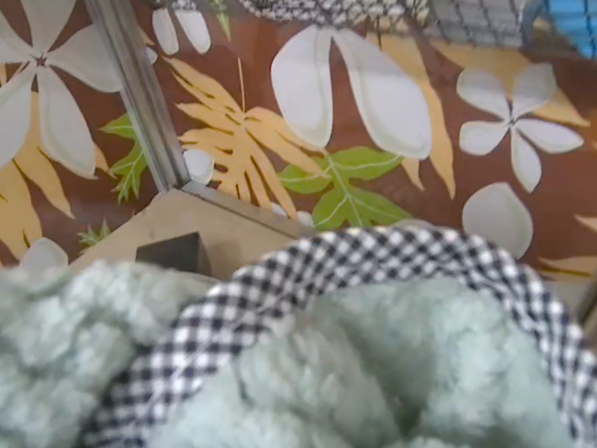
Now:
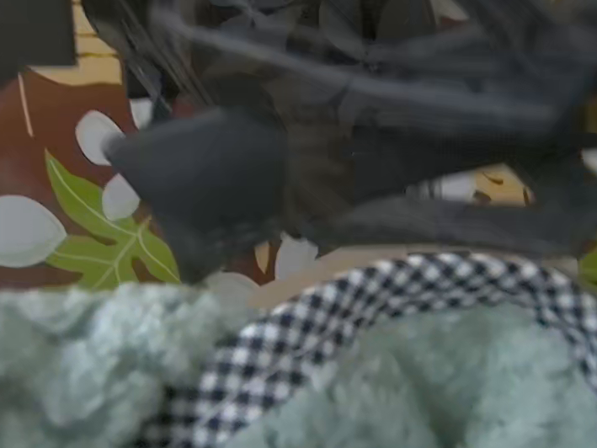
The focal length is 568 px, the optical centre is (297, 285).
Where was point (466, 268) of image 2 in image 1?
moved
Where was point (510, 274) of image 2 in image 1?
moved
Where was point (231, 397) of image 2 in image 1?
moved
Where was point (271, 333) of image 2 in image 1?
moved
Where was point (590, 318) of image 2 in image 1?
moved
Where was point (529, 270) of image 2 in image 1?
moved
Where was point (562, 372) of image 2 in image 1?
moved
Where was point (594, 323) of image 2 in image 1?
moved
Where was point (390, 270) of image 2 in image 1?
moved
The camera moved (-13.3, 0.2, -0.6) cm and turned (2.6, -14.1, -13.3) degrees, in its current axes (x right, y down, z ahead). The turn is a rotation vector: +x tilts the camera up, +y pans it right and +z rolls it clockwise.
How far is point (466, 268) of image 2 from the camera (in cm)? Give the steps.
In image 1: it moved, so can't triangulate
Depth by eye ~ 7.2 cm
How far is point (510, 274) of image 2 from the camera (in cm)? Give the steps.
In image 1: it moved, so can't triangulate
Depth by eye ~ 7.2 cm
